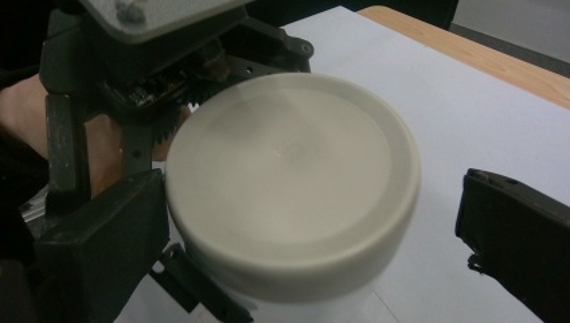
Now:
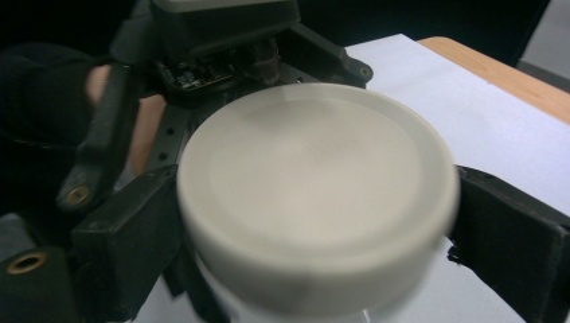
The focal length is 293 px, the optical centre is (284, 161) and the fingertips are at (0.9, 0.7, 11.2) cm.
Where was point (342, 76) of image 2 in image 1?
[285, 56]
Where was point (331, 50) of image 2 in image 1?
[272, 33]
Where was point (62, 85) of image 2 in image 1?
out of view
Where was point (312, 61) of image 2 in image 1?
[254, 46]
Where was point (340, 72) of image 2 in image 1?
[283, 52]
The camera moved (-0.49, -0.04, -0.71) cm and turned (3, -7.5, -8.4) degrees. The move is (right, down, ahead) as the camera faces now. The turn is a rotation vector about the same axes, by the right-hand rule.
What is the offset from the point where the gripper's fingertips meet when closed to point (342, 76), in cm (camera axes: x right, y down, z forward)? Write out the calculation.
Match in image 1: (285, 56)
Lens distortion: small
Corrected for the turn = (285, 56) rotated by (-3, 7.5, 8.4) degrees = (337, 76)
Disparity in x = 337 − 342 = -5 px, too small to triangulate
Depth by eye ≈ 14.5 cm
Right of the camera = (x − centre x) × depth / focal length = (342 − 284) × 14.5 / 293 = 2.9 cm
Down from the camera = (y − centre y) × depth / focal length = (76 − 161) × 14.5 / 293 = -4.2 cm
Offset = (right, down, depth) − fingertips = (2.9, -4.2, 14.5) − (0.9, 0.7, 11.2) = (2.0, -4.9, 3.3) cm
Between the fingers? no
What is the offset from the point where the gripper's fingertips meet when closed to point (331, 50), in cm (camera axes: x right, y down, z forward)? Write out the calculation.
Match in image 1: (272, 33)
Lens distortion: small
Corrected for the turn = (272, 33) rotated by (-3, 7.5, 8.4) degrees = (328, 52)
Disparity in x = 328 − 331 = -3 px, too small to triangulate
Depth by eye ≈ 13.9 cm
Right of the camera = (x − centre x) × depth / focal length = (331 − 284) × 13.9 / 293 = 2.2 cm
Down from the camera = (y − centre y) × depth / focal length = (50 − 161) × 13.9 / 293 = -5.3 cm
Offset = (right, down, depth) − fingertips = (2.2, -5.3, 13.9) − (0.9, 0.7, 11.2) = (1.3, -6.0, 2.7) cm
Between the fingers? no
